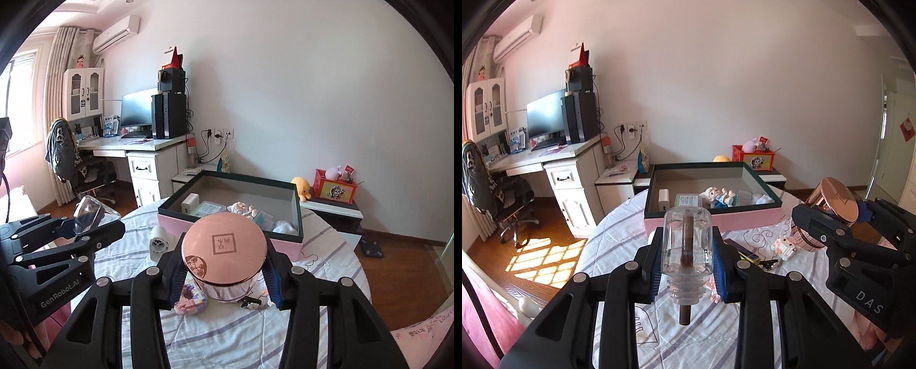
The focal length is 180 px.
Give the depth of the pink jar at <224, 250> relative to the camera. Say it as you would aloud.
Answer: eighty-eight millimetres
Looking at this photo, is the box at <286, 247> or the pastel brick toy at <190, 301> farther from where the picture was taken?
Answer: the box
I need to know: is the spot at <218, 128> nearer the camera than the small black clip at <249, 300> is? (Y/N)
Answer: N
